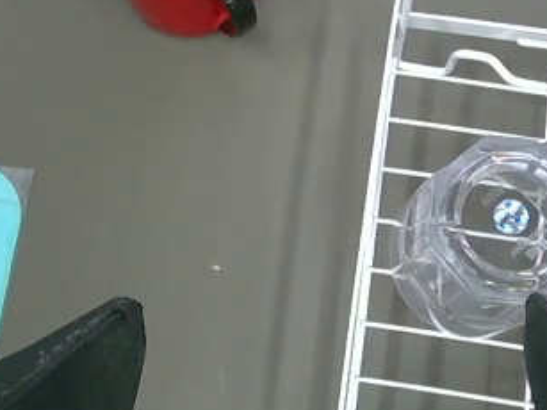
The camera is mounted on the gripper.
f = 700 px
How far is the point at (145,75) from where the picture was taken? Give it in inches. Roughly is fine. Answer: around 17 in
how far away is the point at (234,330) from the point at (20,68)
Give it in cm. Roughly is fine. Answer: around 21 cm
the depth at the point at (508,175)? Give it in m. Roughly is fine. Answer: around 0.26 m
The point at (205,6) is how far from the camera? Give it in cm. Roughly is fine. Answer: around 39 cm
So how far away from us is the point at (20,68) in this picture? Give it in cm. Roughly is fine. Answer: around 44 cm
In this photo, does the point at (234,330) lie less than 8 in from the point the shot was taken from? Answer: no
